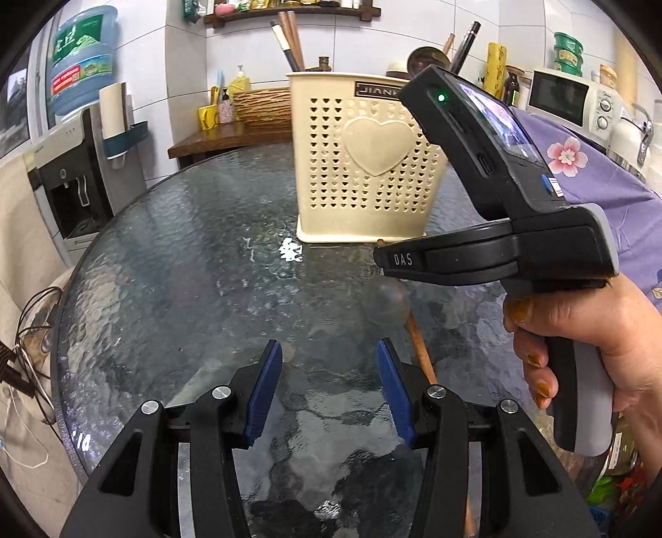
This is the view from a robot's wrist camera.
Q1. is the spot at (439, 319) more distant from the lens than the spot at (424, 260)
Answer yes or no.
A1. yes

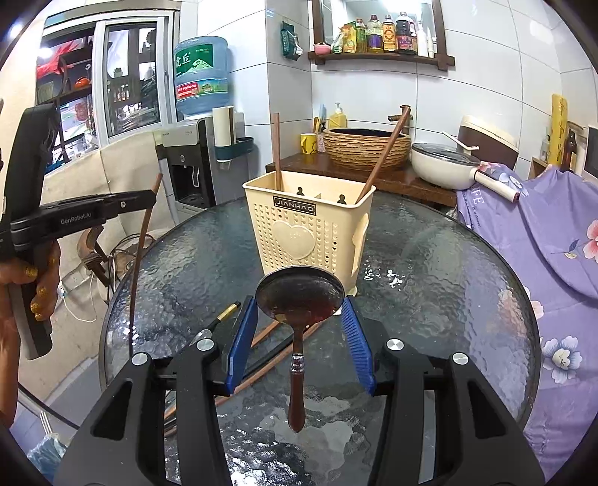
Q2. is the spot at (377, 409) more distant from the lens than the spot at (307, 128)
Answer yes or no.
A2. no

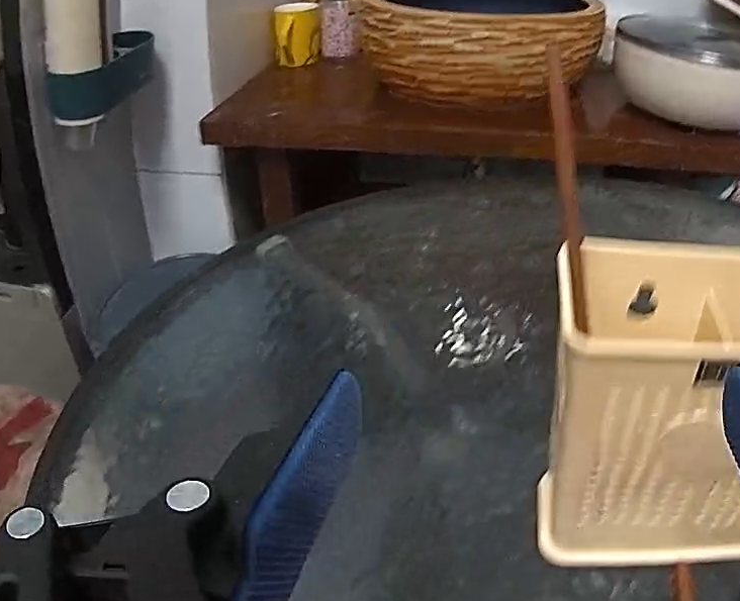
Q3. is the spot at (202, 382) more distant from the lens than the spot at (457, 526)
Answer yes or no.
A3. yes

